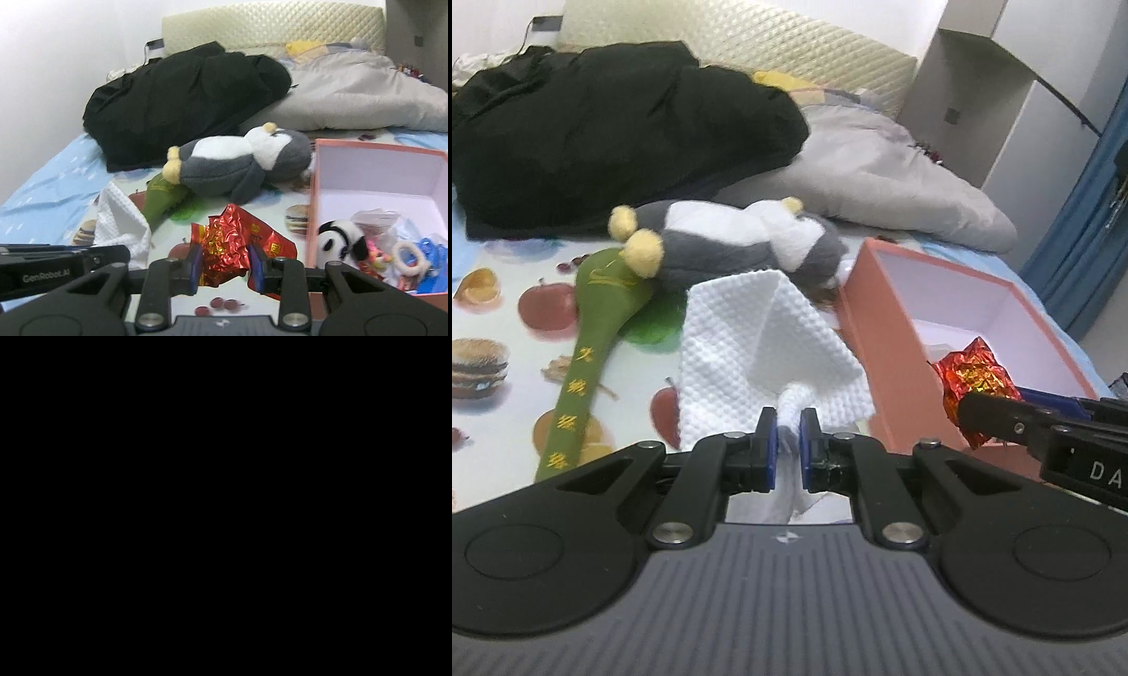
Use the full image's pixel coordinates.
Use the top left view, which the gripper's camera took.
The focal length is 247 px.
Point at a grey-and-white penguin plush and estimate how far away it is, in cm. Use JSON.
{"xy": [240, 164], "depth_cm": 48.6}
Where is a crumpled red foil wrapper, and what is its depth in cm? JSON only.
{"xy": [227, 247], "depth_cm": 14.1}
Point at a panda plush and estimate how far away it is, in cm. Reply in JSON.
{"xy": [339, 242], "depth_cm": 31.8}
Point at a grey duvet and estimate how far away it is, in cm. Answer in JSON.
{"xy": [369, 97], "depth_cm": 62.1}
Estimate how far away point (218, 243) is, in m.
0.144
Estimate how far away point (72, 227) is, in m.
0.505
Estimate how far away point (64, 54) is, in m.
1.232
